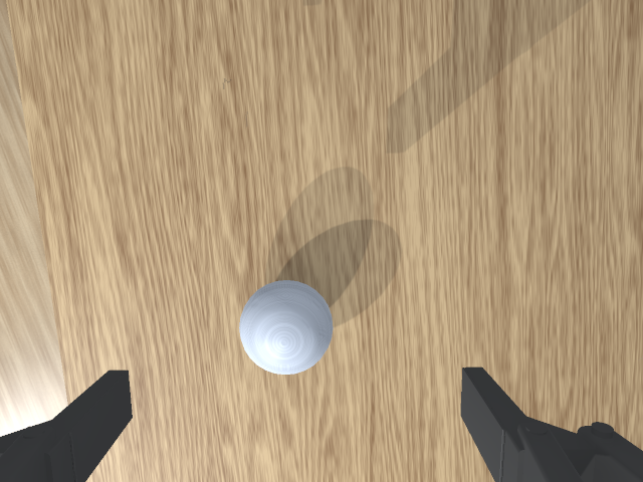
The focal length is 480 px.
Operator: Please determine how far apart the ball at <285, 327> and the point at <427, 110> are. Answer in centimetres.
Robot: Roughly 12.2 cm.
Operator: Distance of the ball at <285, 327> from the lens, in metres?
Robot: That's 0.200 m.
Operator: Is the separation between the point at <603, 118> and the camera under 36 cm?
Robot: Yes
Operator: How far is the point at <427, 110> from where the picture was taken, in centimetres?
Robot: Around 23.0 cm.
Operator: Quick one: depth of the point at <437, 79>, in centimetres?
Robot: Approximately 22.8 cm.
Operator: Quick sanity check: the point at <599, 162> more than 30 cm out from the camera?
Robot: No
